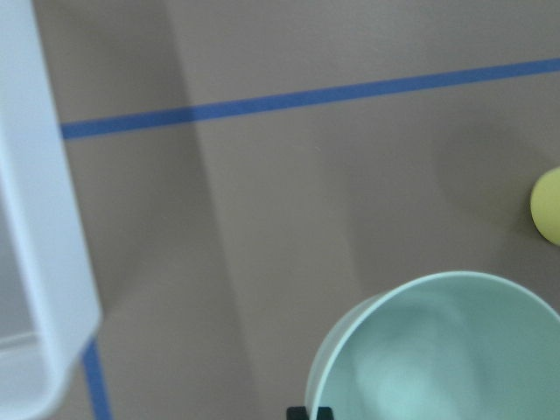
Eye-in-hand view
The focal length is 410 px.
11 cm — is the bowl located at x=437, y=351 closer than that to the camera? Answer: nope
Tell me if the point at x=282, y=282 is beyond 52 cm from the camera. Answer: nope
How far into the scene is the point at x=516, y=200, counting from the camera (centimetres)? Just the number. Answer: 29.8
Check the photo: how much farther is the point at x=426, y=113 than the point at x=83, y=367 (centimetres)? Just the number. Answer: 4.8
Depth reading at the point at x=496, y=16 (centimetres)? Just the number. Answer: 30.3
